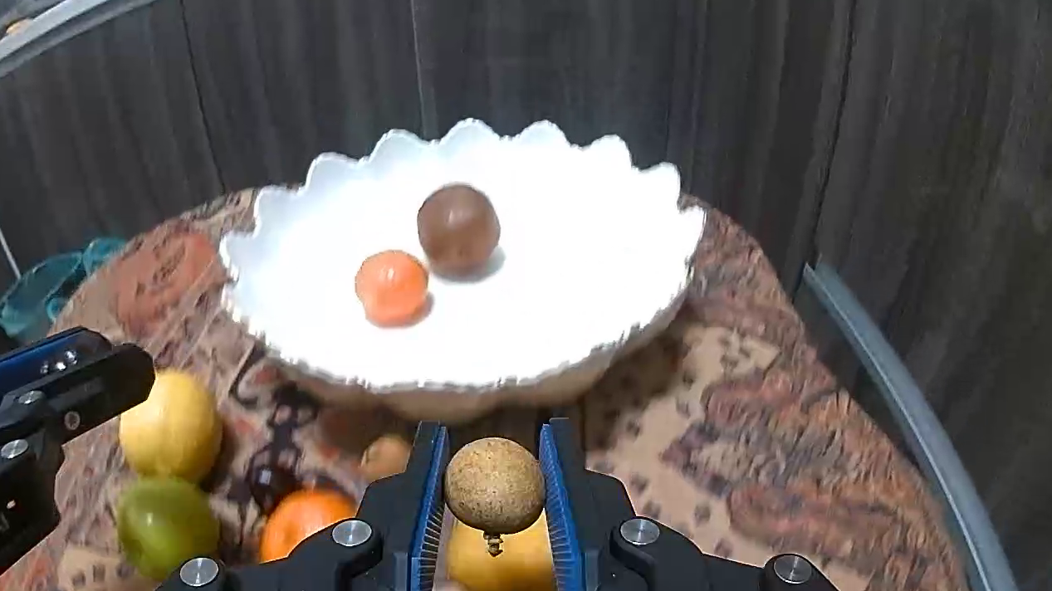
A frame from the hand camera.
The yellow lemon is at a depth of 195 mm.
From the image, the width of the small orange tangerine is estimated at 43 mm.
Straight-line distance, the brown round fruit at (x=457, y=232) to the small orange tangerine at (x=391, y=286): 57 mm.
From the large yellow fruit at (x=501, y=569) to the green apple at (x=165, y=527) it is 132 mm.
